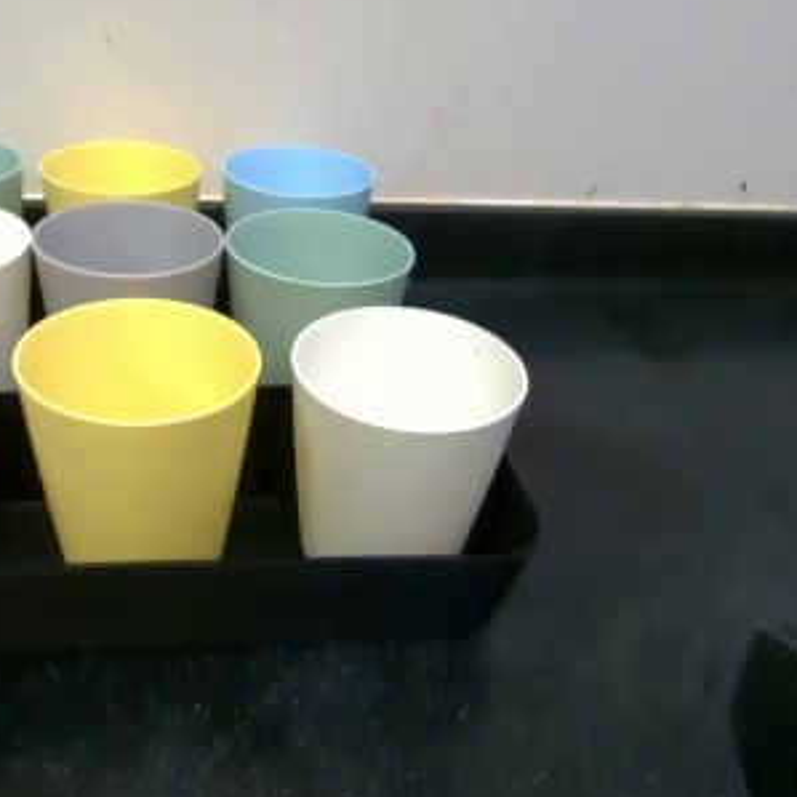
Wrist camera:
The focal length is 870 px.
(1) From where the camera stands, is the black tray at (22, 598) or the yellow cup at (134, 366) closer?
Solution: The black tray, by the look of it.
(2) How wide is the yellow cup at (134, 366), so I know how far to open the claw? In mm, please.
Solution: Close to 63 mm.
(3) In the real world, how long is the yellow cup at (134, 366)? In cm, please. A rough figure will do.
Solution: It's 9 cm long.
